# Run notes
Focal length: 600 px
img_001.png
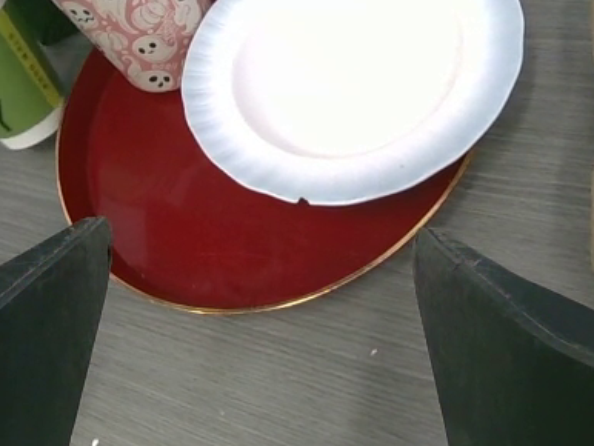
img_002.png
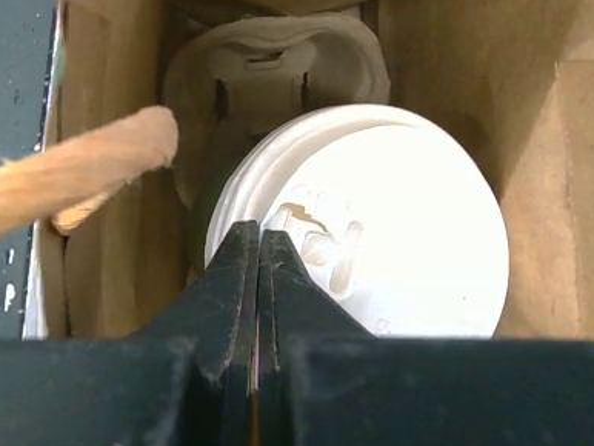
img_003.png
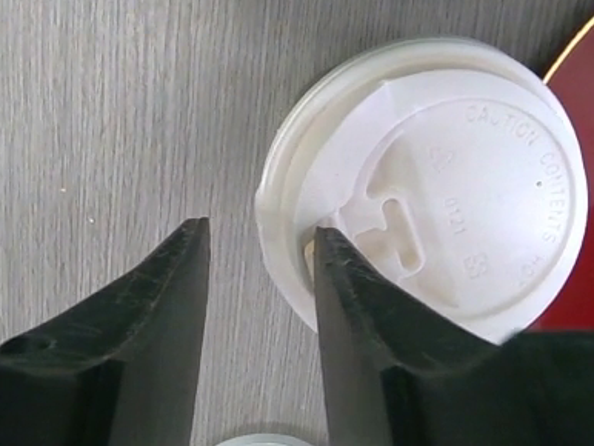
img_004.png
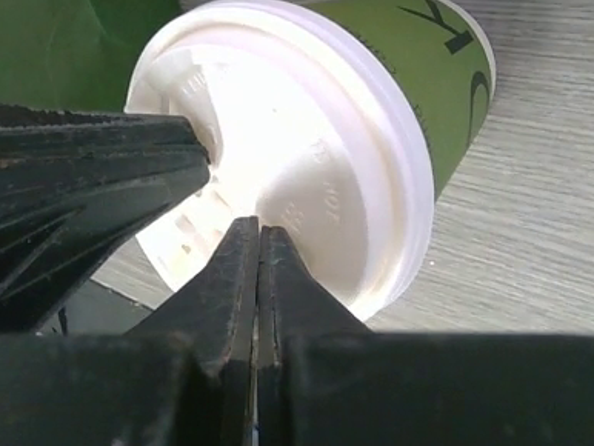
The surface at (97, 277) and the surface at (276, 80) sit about 352 mm from each other.
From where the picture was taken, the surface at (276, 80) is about 124 mm away.
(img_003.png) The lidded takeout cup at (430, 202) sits 149 mm from the camera.
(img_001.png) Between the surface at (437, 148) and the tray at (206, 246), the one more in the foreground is the surface at (437, 148).
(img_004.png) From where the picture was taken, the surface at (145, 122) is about 139 mm away.
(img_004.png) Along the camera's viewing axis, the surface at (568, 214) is 225 mm out.
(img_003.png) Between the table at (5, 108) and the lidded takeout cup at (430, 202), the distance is 196 mm.
